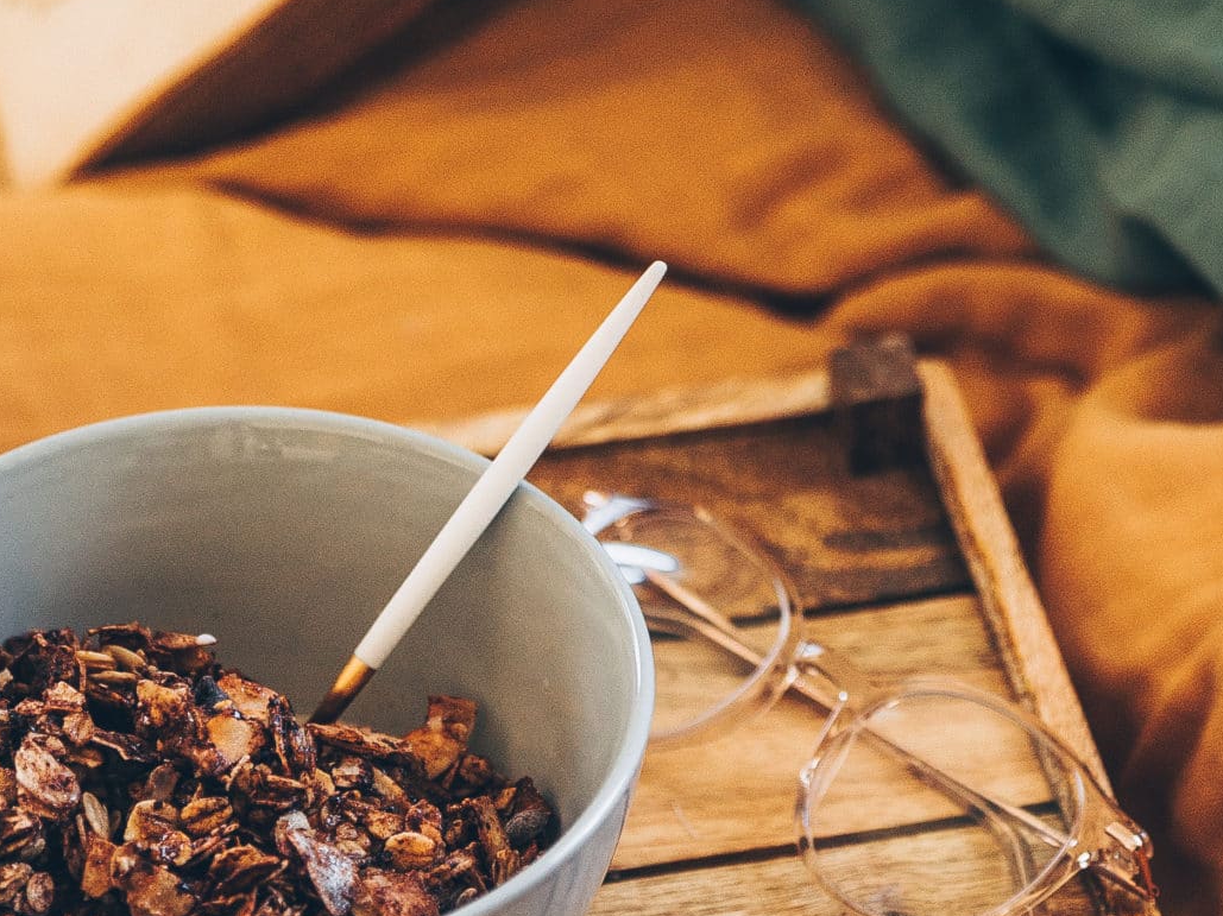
<question>The gray ceramic bowl near (279,623) is how far from the camera? Don't use digits.</question>
<answer>five hundred twenty-two millimetres</answer>
<question>What's the length of the vector from the spoon in bowl near (486,498) to the eyeglasses near (877,762)? Don't use digits.</question>
<answer>ninety-nine millimetres</answer>
